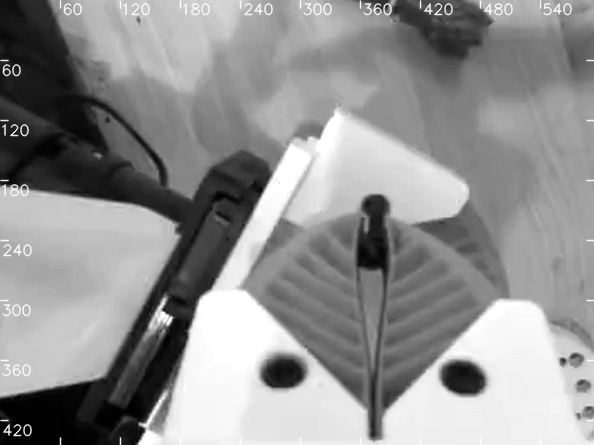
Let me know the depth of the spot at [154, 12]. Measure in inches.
14.9
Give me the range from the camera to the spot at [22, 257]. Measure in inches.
6.6
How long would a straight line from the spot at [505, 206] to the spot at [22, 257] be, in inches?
11.3
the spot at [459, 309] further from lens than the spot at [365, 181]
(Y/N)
N
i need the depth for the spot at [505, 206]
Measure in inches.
14.6
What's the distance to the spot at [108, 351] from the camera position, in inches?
8.1
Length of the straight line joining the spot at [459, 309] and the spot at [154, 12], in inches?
11.7
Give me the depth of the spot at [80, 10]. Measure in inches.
15.2
